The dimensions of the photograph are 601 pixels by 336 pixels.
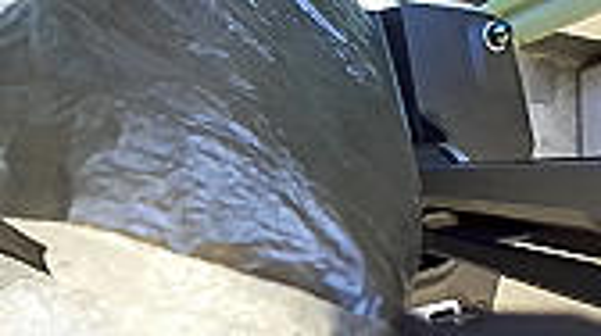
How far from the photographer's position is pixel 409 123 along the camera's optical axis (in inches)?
19.91

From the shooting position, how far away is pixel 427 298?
0.462 meters

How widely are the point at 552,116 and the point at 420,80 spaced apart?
0.737 metres

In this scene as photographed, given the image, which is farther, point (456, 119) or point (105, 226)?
point (456, 119)

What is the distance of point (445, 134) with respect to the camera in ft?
1.632

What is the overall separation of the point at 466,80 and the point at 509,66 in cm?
10.0

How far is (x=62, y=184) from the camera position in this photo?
113 mm

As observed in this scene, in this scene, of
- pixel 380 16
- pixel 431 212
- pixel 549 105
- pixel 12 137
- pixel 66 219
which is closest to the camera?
pixel 66 219

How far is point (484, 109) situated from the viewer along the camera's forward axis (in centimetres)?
53.2

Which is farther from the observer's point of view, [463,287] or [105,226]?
[463,287]

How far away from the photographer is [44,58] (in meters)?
0.132

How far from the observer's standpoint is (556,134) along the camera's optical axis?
97.8 centimetres

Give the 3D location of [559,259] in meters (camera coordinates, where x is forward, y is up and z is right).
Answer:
(0.152, -0.043, 0.122)

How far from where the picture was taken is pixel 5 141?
101 millimetres

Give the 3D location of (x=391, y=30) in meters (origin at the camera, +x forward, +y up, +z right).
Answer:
(0.529, 0.225, 0.149)
